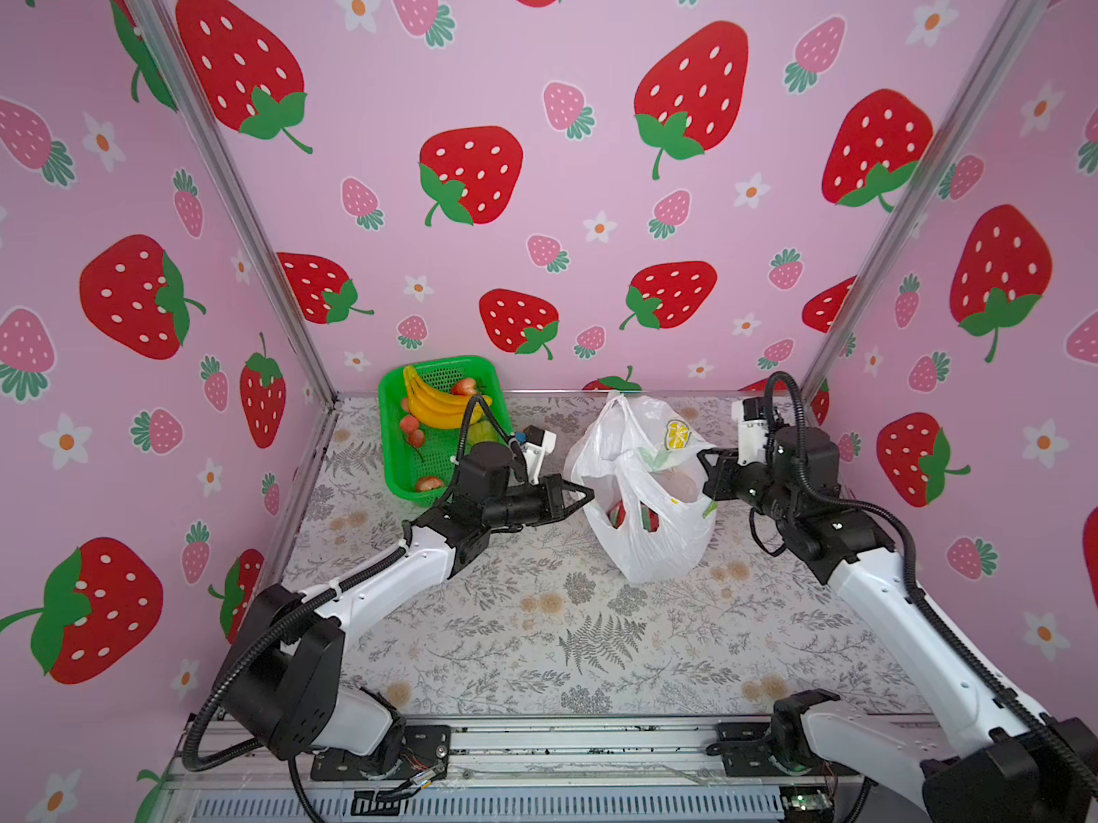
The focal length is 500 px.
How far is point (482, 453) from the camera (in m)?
0.652
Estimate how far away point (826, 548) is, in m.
0.537
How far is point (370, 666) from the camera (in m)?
0.840
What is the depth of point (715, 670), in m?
0.835
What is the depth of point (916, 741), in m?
0.508
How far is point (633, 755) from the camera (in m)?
0.767
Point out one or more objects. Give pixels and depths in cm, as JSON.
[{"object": "red fake cherries", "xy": [410, 424], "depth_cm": 113.3}]
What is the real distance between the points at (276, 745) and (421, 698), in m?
0.412
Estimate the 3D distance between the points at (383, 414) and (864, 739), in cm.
95.8
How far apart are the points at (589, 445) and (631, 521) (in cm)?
14.9
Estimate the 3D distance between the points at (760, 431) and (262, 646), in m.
0.612
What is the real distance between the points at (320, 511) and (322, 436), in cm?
25.4
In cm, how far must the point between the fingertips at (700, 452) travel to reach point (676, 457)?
3.7
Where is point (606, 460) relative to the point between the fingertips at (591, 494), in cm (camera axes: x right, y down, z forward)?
2.6, -5.2, 2.1
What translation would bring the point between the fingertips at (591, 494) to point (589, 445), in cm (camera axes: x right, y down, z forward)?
-0.5, -7.6, -0.6
